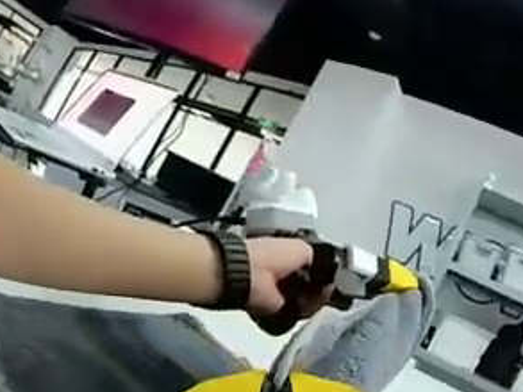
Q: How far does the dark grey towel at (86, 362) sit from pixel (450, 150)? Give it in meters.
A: 3.129 m
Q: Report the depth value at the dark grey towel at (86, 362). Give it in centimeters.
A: 27.7 cm
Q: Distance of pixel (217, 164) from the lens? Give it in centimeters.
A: 424.3 cm
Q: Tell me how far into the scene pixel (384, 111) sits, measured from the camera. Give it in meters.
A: 2.942 m
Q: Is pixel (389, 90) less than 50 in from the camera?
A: no
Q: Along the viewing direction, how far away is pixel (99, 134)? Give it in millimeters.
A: 827 mm
